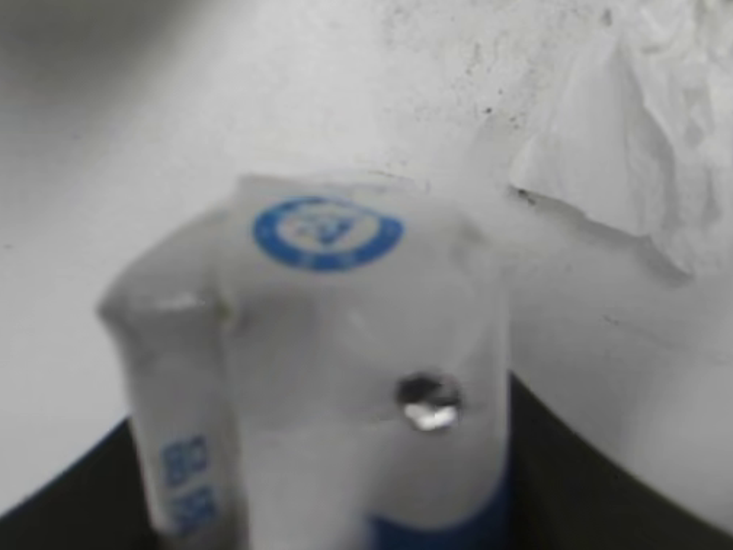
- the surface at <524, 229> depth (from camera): 6.3in
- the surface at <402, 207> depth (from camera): 6.3in
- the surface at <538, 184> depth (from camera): 5.5in
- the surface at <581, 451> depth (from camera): 3.3in
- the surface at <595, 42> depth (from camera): 5.5in
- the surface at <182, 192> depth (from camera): 6.4in
